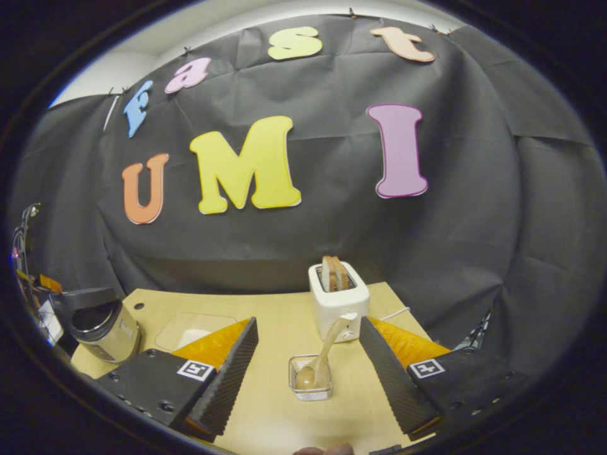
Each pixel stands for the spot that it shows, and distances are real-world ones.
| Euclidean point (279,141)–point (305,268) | 446 millimeters. |
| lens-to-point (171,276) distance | 735 millimeters. |
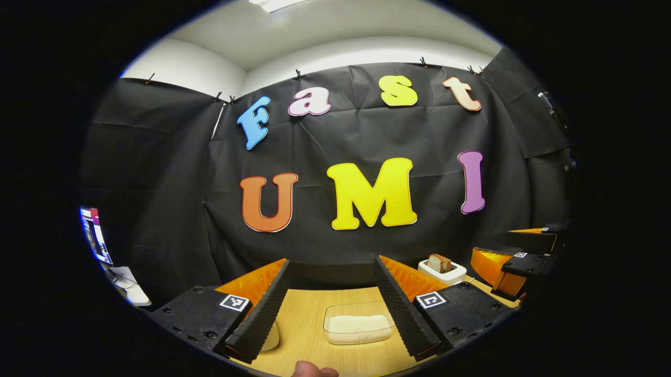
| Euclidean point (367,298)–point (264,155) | 874 millimeters. |
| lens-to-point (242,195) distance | 753 millimeters. |
